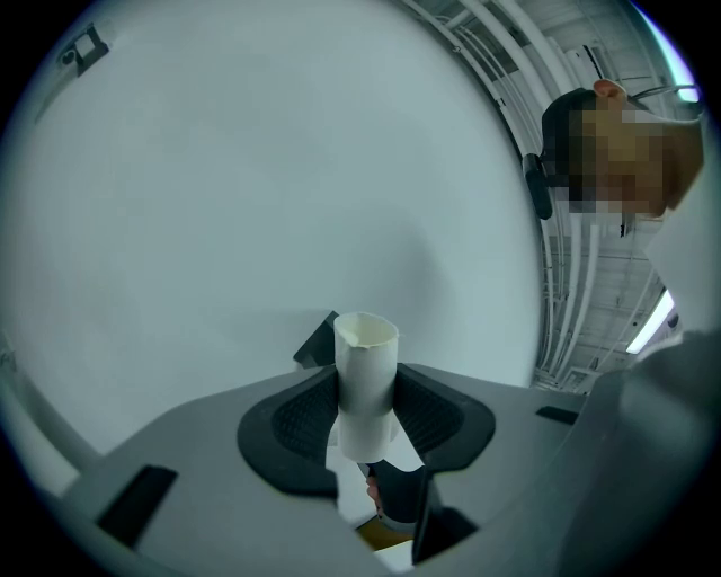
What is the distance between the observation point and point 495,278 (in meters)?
0.515

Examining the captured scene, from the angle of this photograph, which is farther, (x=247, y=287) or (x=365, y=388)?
(x=247, y=287)

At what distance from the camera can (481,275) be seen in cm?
45.9

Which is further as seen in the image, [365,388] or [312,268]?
[312,268]

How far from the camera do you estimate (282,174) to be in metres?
0.199

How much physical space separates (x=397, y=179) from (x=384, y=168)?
3.1 cm

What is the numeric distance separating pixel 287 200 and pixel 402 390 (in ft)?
0.815

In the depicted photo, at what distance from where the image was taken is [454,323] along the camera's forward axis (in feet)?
1.357

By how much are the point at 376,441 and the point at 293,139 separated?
36.0cm

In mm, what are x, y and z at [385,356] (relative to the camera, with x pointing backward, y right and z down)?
(-81, 12, 35)

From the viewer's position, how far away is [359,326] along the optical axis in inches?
3.85

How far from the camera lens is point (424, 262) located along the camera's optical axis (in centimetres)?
33.4

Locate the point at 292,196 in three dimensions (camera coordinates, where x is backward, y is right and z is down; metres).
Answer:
(-0.210, -0.096, -0.125)

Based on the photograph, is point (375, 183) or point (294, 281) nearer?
point (294, 281)

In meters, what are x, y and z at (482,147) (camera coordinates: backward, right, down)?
(-0.440, 0.445, -0.515)

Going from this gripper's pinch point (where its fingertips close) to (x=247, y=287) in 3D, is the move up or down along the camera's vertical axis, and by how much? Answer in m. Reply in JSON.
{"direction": "up", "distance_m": 0.052}

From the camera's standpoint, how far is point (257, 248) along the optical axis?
199 mm

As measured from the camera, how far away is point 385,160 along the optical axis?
26.8cm

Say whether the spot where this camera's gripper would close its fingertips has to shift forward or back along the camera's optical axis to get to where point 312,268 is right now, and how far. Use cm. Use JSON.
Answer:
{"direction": "forward", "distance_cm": 12.7}

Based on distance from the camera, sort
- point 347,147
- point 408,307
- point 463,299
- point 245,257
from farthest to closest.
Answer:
1. point 463,299
2. point 408,307
3. point 347,147
4. point 245,257

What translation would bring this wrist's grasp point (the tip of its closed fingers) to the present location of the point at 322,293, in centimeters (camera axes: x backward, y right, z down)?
(-13.8, -6.6, -4.3)

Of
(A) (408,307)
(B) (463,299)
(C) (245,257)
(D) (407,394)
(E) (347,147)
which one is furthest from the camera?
(B) (463,299)

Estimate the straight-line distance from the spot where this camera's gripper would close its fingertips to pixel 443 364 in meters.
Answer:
0.407

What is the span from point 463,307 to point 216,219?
21.58 inches

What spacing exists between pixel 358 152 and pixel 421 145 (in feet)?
0.574

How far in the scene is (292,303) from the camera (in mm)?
229

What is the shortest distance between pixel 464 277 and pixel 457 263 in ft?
0.175
